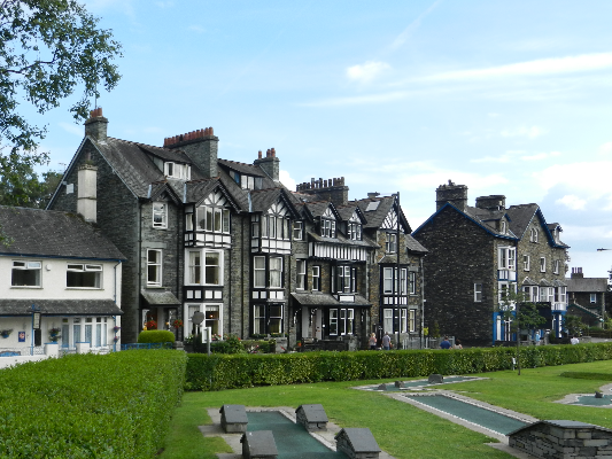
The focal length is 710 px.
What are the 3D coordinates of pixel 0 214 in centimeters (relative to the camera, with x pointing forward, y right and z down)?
(3538, -1530, -78)

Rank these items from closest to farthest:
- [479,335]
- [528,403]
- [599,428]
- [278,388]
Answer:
[599,428]
[528,403]
[278,388]
[479,335]

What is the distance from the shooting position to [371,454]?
13.4 metres

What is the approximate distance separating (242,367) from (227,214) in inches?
598

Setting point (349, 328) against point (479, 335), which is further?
point (479, 335)

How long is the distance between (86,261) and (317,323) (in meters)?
18.1

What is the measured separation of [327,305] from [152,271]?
1358cm

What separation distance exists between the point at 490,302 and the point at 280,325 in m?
22.6

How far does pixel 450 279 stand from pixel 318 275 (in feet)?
59.5

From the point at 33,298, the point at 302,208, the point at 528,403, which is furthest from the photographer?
the point at 302,208

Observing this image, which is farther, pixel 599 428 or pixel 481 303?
pixel 481 303

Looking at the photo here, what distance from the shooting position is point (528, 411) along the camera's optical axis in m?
21.1

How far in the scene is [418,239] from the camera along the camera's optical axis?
213 ft

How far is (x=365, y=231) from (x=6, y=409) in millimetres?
46866

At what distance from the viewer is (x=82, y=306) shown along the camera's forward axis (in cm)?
3613

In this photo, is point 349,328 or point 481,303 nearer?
point 349,328

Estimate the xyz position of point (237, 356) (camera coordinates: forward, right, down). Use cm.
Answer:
(2846, -275, 507)

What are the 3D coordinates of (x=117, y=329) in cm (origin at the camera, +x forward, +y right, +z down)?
(3773, -1002, 534)

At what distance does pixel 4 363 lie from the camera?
91.3 feet

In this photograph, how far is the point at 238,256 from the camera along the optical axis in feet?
144

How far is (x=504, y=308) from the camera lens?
4841cm

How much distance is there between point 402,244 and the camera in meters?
56.2

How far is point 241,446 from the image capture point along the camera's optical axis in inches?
592
